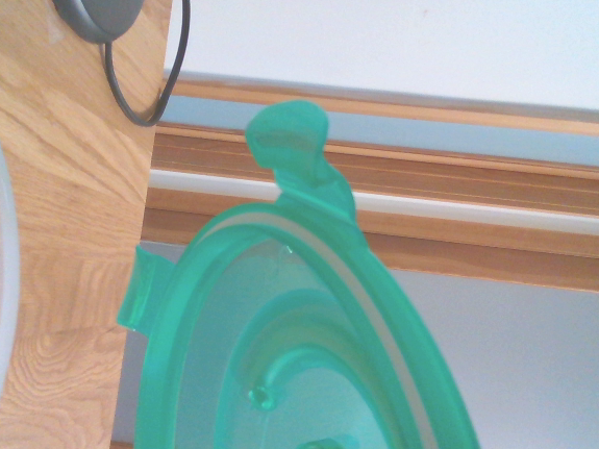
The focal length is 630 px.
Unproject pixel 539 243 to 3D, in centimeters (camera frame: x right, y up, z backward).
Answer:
(65.6, -5.2, -175.5)

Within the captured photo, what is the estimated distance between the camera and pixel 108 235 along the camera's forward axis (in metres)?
0.489

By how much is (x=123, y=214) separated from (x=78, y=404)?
0.150m

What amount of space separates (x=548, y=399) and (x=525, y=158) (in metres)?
0.666

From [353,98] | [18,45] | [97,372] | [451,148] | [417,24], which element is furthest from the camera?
[451,148]

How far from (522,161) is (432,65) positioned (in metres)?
0.876

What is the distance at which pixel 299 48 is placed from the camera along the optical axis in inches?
31.93

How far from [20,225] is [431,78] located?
2.008 ft

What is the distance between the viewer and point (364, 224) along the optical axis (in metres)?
1.847

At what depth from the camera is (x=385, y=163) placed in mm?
1692

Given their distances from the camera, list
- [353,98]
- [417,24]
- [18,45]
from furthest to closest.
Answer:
[353,98] → [417,24] → [18,45]

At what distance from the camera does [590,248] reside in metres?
1.733

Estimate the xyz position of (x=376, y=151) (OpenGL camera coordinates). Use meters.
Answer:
(0.199, 0.189, -1.639)

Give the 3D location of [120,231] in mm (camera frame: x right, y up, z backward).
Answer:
(-145, -6, -511)

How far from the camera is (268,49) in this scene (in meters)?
0.827

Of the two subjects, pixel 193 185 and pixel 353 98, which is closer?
pixel 353 98

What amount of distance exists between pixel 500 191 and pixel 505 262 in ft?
0.796

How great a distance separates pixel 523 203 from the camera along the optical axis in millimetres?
1623

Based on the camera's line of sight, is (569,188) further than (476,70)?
Yes

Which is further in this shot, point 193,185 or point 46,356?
point 193,185

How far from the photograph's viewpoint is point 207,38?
0.820 m

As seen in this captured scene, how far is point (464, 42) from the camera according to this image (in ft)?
2.420

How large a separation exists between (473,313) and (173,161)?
0.948m
